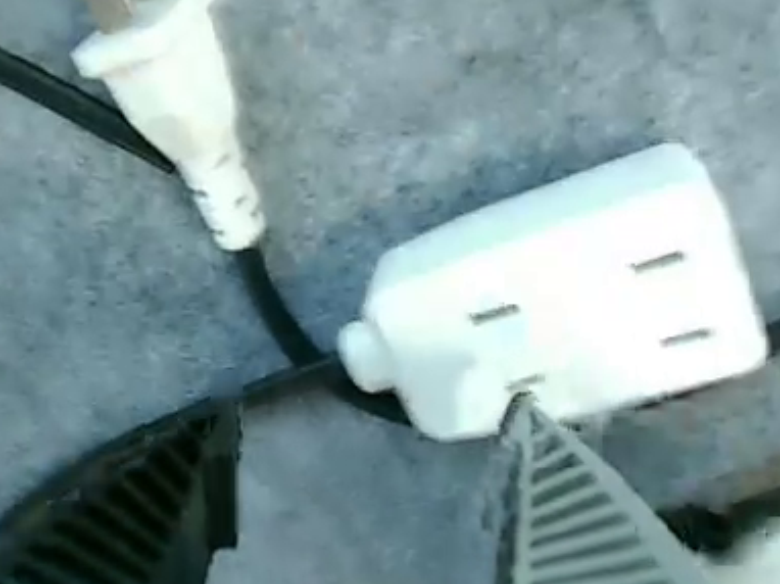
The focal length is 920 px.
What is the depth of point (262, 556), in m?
0.201
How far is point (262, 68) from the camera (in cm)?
15.4
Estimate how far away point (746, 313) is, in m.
0.144
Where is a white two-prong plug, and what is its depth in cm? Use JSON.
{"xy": [156, 47], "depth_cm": 14.7}
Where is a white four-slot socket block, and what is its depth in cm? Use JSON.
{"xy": [595, 293], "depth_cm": 14.7}
